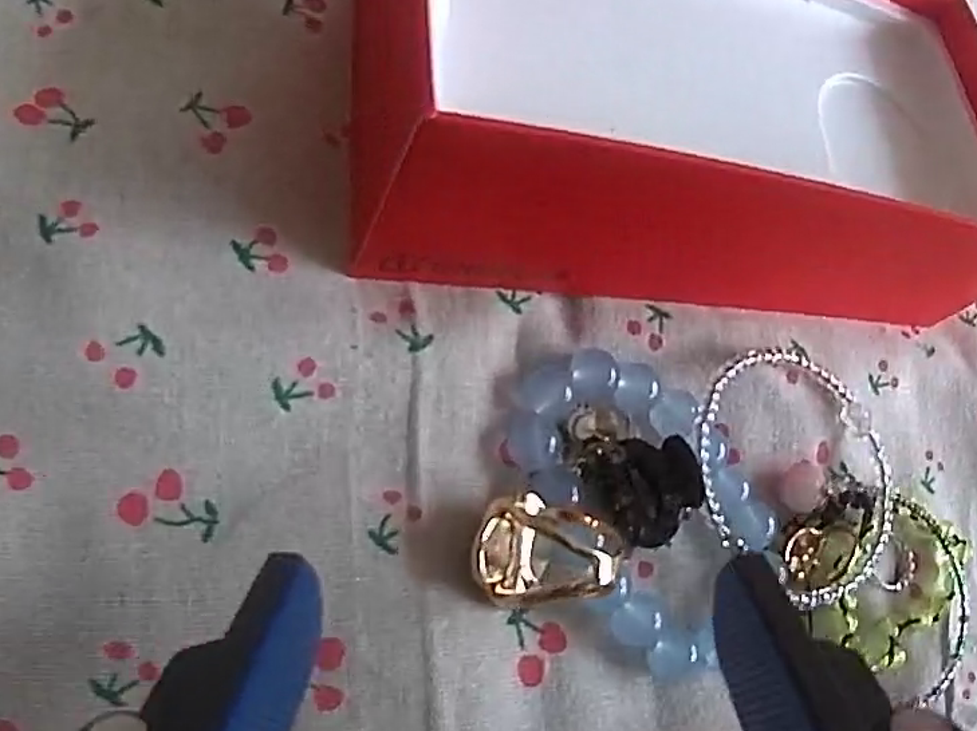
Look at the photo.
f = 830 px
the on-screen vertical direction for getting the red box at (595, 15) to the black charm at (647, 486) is down
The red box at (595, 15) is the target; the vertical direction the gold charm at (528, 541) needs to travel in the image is up.
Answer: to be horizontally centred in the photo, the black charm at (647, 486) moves left.
